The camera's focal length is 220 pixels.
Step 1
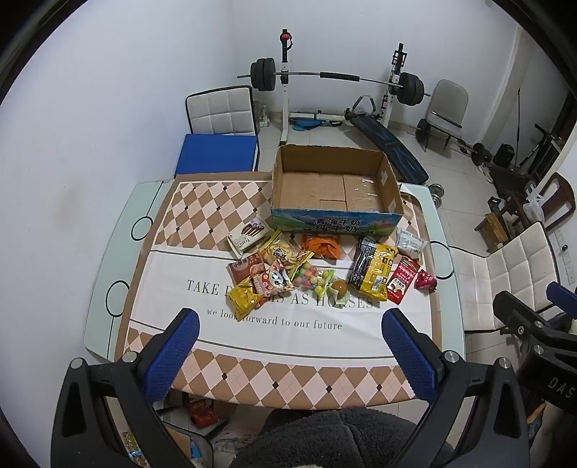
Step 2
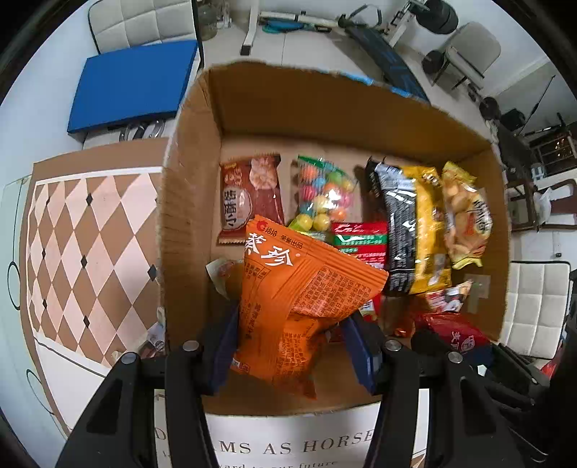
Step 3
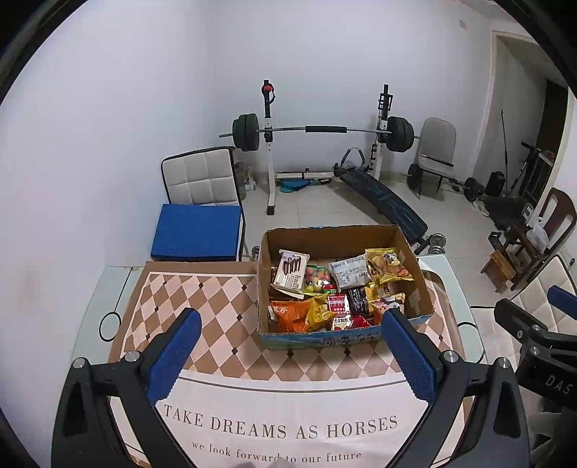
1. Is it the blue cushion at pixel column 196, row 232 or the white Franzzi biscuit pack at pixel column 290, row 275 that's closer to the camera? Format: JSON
{"result": "white Franzzi biscuit pack"}
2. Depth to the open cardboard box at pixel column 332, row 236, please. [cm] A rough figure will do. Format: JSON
{"result_cm": 53}
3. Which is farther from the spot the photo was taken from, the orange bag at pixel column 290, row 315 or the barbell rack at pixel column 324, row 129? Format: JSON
{"result": "barbell rack"}
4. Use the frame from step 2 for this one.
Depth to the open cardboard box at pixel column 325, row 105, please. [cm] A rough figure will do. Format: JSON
{"result_cm": 17}
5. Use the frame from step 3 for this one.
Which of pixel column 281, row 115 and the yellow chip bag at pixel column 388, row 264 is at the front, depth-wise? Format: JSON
{"result": "yellow chip bag at pixel column 388, row 264"}
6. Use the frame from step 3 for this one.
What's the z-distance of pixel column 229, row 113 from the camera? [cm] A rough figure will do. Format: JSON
{"result_cm": 173}
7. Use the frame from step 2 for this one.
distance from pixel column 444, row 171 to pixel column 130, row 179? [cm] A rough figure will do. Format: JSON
{"result_cm": 37}
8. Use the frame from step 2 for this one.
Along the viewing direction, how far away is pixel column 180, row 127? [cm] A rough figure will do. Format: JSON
{"result_cm": 12}
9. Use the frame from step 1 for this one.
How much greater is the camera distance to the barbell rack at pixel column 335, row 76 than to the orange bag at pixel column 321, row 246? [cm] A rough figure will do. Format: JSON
{"result_cm": 89}
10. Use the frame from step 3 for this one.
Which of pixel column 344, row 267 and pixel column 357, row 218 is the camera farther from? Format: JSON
{"result": "pixel column 357, row 218"}
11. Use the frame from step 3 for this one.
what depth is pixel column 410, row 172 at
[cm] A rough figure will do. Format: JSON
{"result_cm": 213}
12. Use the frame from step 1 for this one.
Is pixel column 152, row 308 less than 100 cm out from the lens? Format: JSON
{"result": true}
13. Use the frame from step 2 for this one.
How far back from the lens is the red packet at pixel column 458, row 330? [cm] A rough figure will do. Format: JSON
{"result_cm": 11}
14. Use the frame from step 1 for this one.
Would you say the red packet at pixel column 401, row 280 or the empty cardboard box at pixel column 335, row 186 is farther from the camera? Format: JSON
{"result": "empty cardboard box"}
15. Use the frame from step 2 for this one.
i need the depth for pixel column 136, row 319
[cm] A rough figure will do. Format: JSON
{"result_cm": 21}
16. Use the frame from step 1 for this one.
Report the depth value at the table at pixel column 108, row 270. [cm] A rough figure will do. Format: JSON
{"result_cm": 57}
